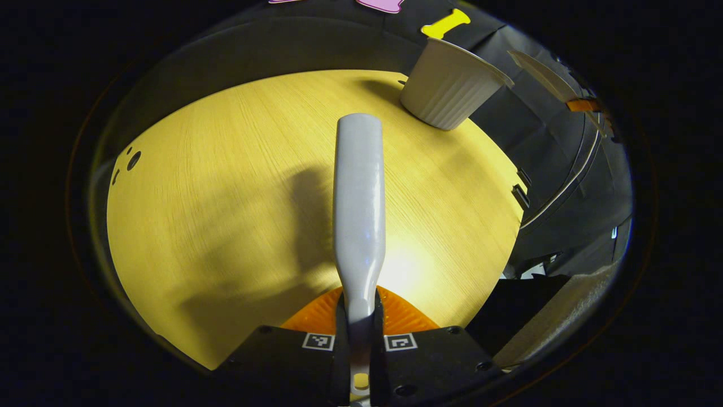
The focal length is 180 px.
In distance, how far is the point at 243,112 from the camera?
23.3 cm

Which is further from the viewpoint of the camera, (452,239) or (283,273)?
(452,239)

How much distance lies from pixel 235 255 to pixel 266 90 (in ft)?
1.218

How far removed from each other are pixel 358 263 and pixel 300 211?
123mm

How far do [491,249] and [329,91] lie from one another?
0.500 meters

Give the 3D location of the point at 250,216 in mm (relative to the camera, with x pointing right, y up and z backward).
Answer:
(-127, -13, -179)

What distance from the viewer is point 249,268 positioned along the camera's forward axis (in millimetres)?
157

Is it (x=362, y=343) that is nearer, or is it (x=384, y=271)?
(x=362, y=343)

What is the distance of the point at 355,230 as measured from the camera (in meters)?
0.108

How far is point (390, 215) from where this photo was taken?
9.26 inches

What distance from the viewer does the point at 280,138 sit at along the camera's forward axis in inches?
9.12

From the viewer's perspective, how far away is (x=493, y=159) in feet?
1.395

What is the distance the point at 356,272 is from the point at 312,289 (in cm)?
9.8

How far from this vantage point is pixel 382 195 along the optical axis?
11.9cm

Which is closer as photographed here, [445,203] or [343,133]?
[343,133]

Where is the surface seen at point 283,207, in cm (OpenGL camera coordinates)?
(-9.0, -0.1, -19.6)

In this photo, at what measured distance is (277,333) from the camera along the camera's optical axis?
6.2 centimetres
